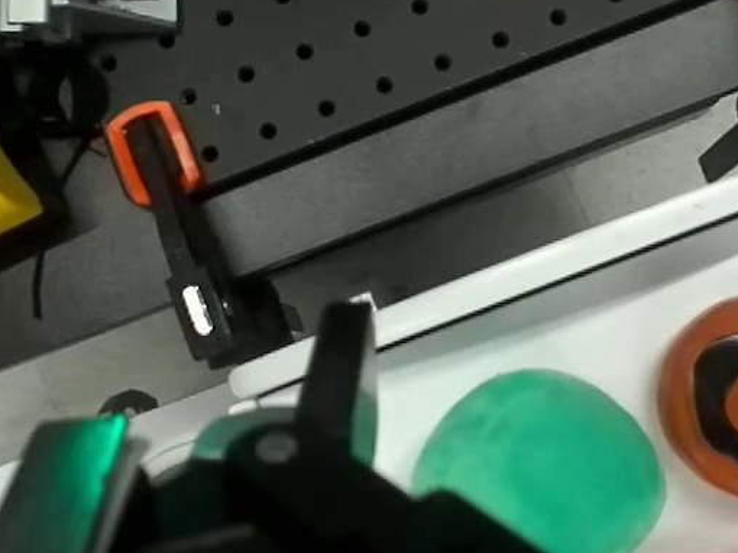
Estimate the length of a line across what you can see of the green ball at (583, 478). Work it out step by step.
Actual span ≈ 6.2 cm
Opposite edges: (447, 411), (659, 515)
Apparent span = √((659 - 447)² + (515 - 411)²) = 236 px
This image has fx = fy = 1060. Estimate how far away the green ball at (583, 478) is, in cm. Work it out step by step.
Distance = focal length · actual span / apparent span = 1060 · 6.2 / 236 = 27.8 cm
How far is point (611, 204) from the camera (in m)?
1.124
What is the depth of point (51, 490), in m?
0.105
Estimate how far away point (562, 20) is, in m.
0.443
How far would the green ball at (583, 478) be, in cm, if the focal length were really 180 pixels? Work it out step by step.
Distance = focal length · actual span / apparent span = 180 · 6.2 / 236 = 4.7 cm
